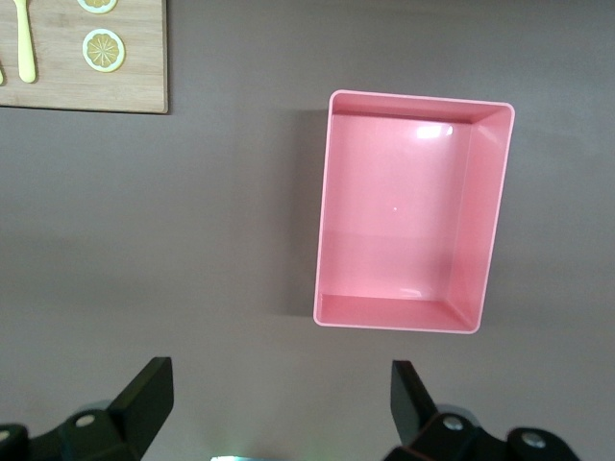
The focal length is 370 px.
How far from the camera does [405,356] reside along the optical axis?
25.42 inches

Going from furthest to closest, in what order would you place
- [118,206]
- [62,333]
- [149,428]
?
[62,333] > [118,206] > [149,428]

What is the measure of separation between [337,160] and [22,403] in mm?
703

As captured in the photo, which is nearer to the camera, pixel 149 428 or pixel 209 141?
pixel 149 428

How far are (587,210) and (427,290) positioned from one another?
11.32 inches

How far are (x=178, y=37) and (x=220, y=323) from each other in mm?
453

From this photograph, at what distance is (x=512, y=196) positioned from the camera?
59.2 cm

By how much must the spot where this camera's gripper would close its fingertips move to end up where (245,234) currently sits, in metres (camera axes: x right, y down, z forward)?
(-0.093, -0.055, 0.439)

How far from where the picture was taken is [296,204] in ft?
1.949

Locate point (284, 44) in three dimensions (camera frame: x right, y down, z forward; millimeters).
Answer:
(-37, -278, 548)

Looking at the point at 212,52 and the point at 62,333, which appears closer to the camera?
the point at 212,52

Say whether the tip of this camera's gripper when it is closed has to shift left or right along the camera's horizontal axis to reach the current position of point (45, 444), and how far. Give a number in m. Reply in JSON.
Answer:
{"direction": "left", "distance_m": 0.062}

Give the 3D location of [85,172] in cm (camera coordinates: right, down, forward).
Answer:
(-35.5, -9.4, 58.3)

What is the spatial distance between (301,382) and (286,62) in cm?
52.9

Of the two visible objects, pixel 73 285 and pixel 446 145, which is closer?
pixel 446 145

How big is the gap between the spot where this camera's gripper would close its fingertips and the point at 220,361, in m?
0.531

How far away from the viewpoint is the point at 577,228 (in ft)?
1.977

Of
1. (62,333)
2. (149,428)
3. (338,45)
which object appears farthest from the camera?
(62,333)

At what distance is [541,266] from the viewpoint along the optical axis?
61.5 centimetres

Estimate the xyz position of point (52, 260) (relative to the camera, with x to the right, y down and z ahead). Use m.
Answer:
(-0.427, 0.048, 0.610)

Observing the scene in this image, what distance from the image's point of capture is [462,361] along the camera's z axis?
2.124 feet

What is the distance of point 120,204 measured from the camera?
59.3cm

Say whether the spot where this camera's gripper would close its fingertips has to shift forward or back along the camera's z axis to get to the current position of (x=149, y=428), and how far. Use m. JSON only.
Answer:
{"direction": "back", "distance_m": 0.035}

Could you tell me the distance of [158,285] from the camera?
24.39 inches

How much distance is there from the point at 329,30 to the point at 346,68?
0.060 metres

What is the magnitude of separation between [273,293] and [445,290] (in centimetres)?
28.8

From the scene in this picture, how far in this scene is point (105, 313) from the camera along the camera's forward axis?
24.75 inches
